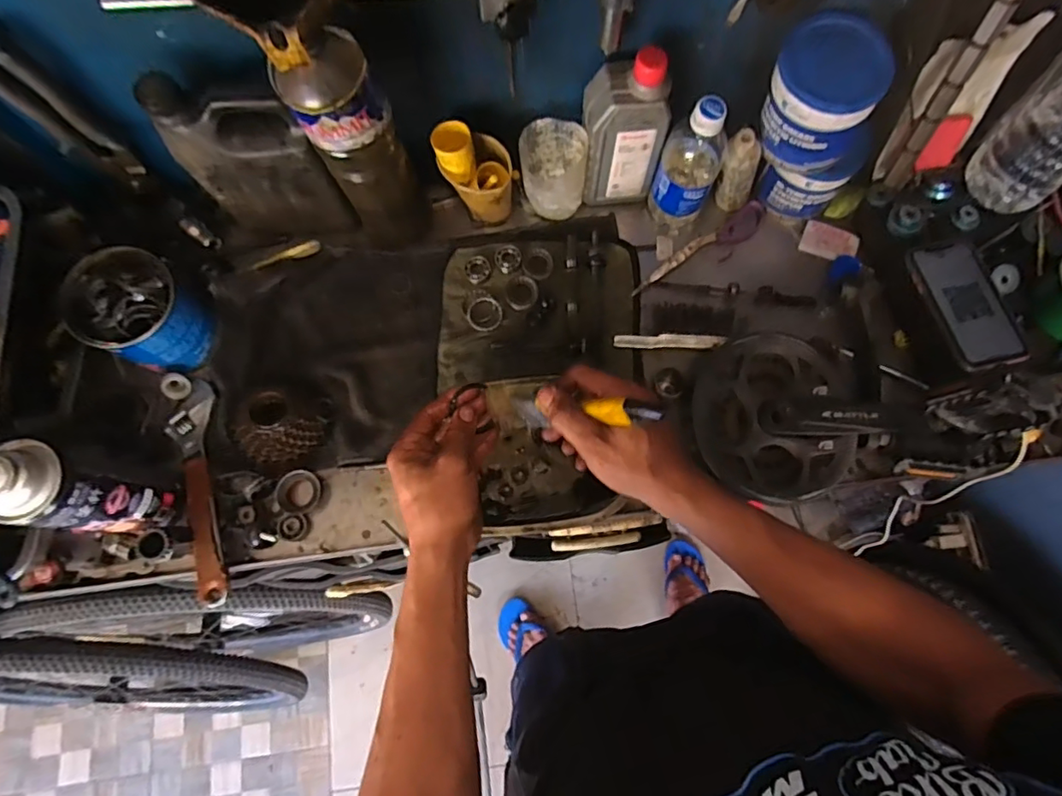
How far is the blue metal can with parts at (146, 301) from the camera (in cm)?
55.6
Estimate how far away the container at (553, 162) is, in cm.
62.0
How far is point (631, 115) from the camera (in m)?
0.564
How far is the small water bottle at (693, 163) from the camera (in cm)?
60.0
